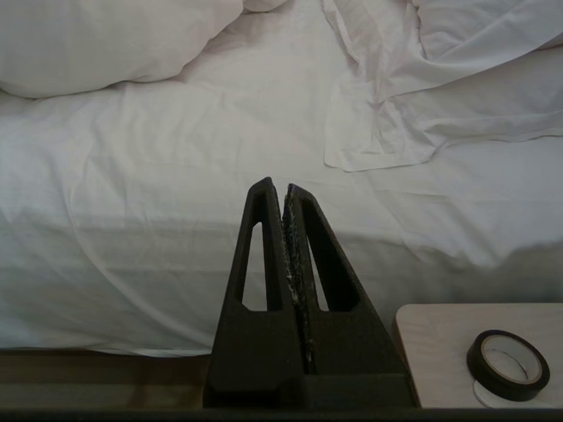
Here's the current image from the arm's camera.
camera to the small table seen at 441,346 distance pls
(in inches) Digits only. 14.0
So how far away from us is the surface at 133,309 in this picture, in inches? Digits only. 17.2
dist the surface at 133,309 to the small table seen at 441,346, in inches? Digits only. 13.2
Measure how much further back the surface at 324,145 is relative to the surface at 472,393. (in inches) Digits only. 4.9
Between the surface at 348,51 and the surface at 454,167, which is further from where the shot was taken? surface at 348,51
Where along the depth axis is the surface at 525,54, counting from the camera, in inches? Digits only. 16.8
Looking at this photo, what's the depth of the surface at 447,218, in inches? Digits only. 16.1
